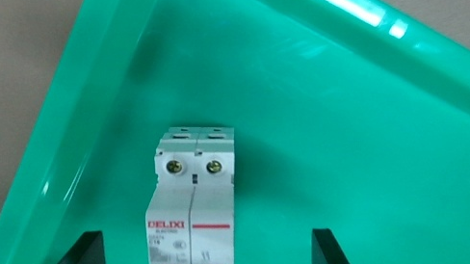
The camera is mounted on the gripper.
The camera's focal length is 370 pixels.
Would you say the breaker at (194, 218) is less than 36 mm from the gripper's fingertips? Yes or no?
yes

